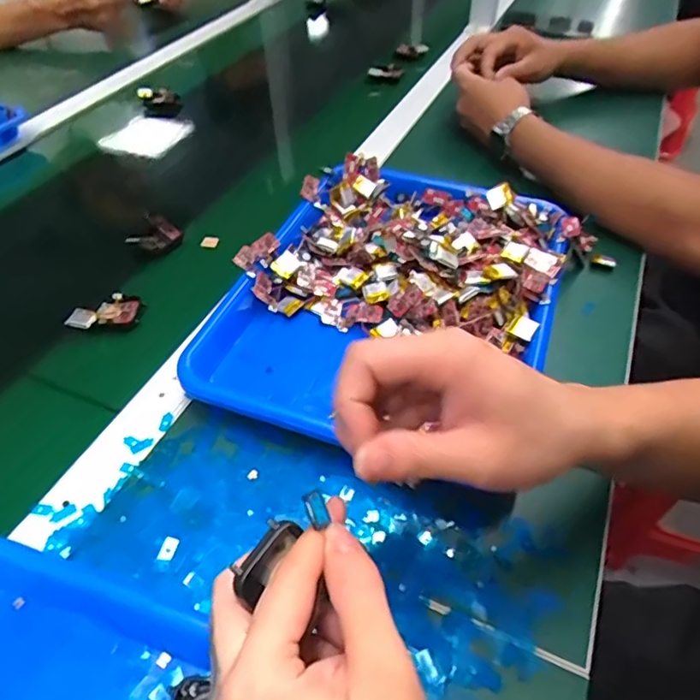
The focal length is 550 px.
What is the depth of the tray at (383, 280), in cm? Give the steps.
Opposite edges: (233, 258), (544, 361)
Actual size ≈ 28.0 cm
Size in pixels = √((544 − 233)² + (361 − 258)²) = 328 px
Depth = focal length × actual size / size in pixels = 550 × 28.0 / 328 = 47.0 cm
